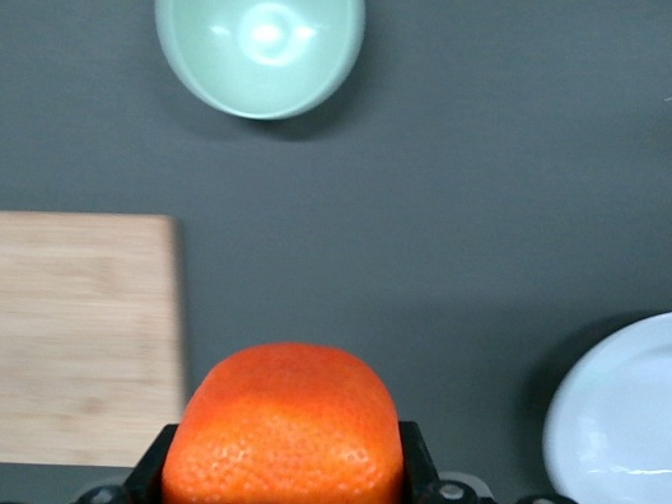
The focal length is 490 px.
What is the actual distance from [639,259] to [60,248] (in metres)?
0.496

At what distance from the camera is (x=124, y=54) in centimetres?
40.2

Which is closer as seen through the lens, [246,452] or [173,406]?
[246,452]

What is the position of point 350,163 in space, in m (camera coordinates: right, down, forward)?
(0.012, -0.073, 0.415)

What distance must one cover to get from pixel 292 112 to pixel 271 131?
0.186ft

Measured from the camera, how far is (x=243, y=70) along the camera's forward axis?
38.9 centimetres

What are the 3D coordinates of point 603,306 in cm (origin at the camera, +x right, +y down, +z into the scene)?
(23.5, 4.8, 43.5)

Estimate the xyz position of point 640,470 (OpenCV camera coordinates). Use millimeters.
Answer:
(280, 200, 446)

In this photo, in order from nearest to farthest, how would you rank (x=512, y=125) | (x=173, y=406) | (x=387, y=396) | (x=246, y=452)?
1. (x=246, y=452)
2. (x=387, y=396)
3. (x=512, y=125)
4. (x=173, y=406)

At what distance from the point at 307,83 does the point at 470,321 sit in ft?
0.797

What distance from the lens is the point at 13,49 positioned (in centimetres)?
40.1

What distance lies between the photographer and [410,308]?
43.7 cm

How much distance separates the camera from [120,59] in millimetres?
402

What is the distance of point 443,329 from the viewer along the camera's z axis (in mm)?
440

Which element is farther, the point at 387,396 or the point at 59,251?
the point at 59,251

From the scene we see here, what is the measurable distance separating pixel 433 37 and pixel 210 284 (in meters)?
0.274

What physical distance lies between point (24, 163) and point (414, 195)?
1.092 ft

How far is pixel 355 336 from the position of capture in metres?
0.441

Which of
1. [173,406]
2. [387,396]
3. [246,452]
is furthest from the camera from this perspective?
[173,406]

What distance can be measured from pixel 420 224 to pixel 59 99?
31.9 cm

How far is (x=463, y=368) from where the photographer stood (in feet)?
1.465

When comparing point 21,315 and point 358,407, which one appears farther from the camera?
point 21,315

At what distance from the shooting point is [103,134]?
1.352ft
